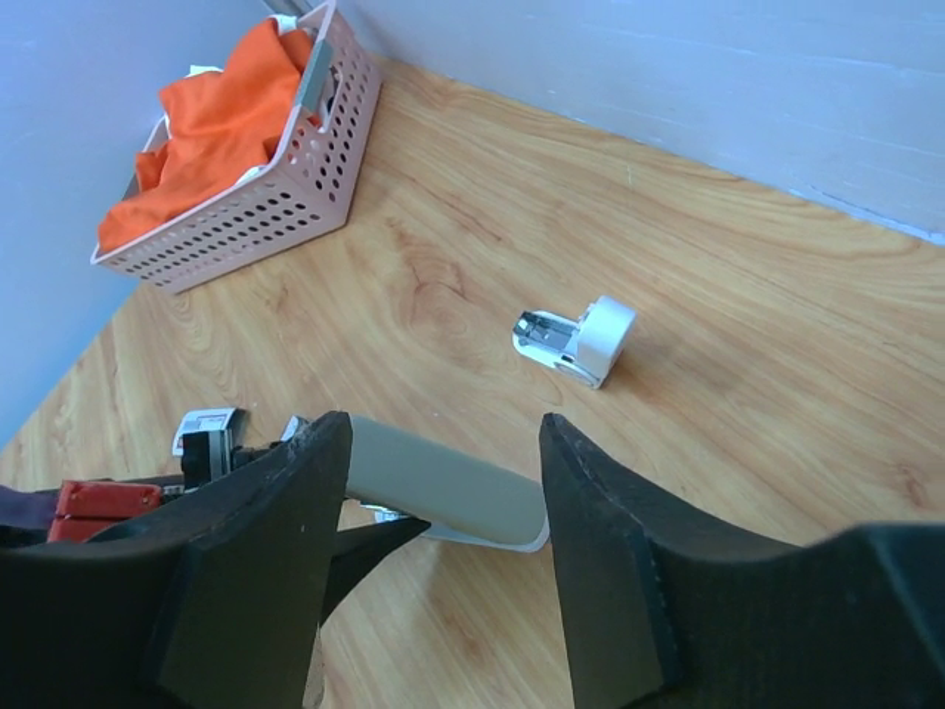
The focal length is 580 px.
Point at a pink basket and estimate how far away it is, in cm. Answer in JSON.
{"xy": [297, 200], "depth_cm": 45.7}
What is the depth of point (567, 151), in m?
0.377
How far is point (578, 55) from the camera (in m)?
0.316
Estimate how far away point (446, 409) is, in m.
0.337
